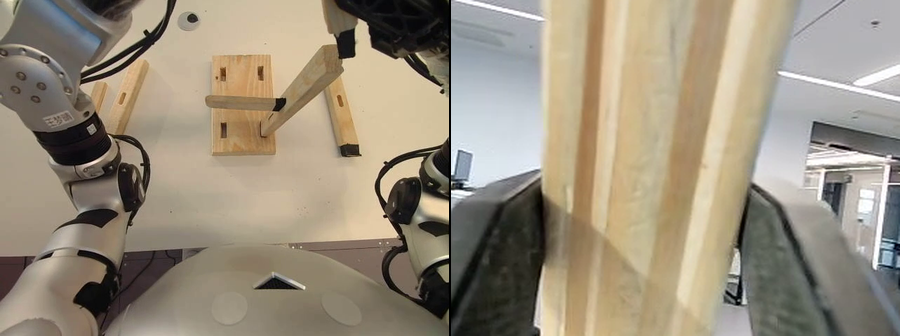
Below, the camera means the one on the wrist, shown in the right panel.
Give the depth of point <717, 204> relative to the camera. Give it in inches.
3 in.
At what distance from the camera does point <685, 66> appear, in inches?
3 in.
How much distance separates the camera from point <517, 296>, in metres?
0.07 m.
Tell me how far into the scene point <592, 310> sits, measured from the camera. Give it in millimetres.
92 mm.
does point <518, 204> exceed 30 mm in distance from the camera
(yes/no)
Yes.
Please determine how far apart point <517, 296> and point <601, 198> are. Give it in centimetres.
2 cm.
